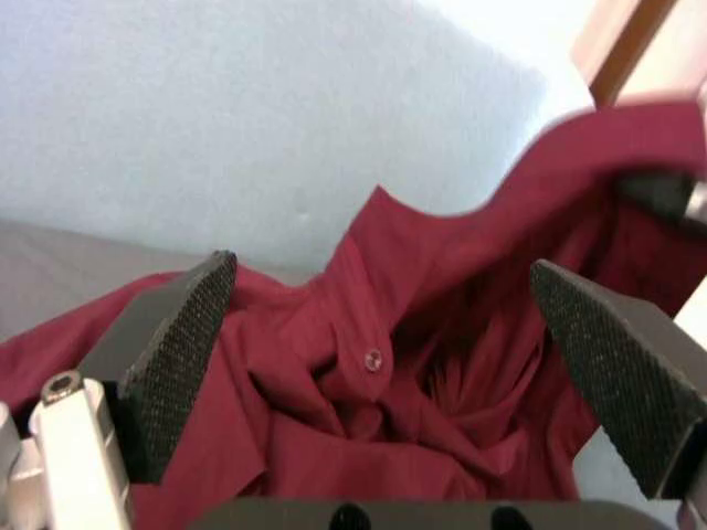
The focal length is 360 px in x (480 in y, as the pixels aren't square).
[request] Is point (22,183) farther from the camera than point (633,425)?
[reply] yes
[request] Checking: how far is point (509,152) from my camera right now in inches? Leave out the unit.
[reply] 22.9
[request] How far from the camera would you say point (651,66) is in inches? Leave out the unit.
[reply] 28.6
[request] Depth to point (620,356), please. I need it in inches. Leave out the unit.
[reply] 3.4
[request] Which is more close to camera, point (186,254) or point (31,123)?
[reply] point (31,123)
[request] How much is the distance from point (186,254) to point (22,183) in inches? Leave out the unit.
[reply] 7.6
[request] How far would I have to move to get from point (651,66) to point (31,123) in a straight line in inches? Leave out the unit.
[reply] 41.4
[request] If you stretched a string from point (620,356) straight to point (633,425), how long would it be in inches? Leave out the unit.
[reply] 0.5
